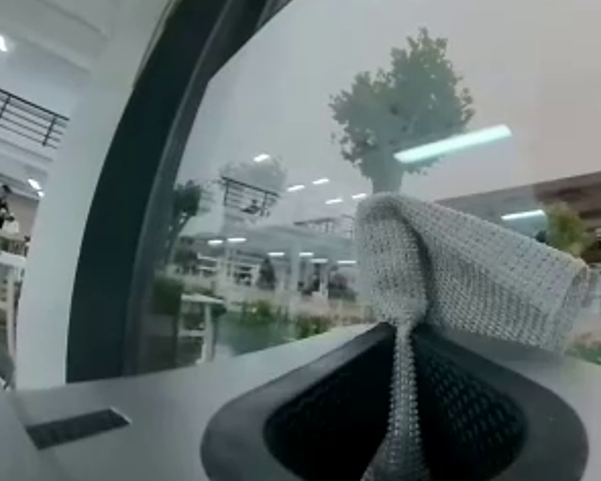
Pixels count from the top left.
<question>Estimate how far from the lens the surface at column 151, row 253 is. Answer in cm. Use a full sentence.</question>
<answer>Looking through the camera, the surface at column 151, row 253 is about 72.4 cm away.</answer>
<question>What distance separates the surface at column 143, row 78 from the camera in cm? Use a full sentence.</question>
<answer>Seen from the camera, the surface at column 143, row 78 lies at a depth of 69.1 cm.</answer>
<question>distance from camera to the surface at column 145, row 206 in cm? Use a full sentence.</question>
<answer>The camera is separated from the surface at column 145, row 206 by 71.6 cm.</answer>
